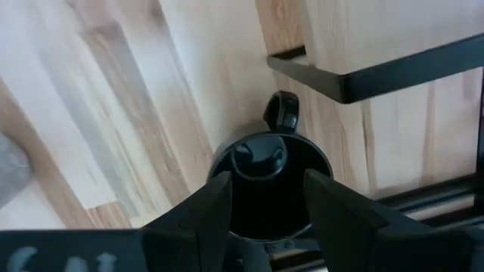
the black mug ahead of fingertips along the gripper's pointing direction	16.0 centimetres
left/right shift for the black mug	1.6 centimetres to the right
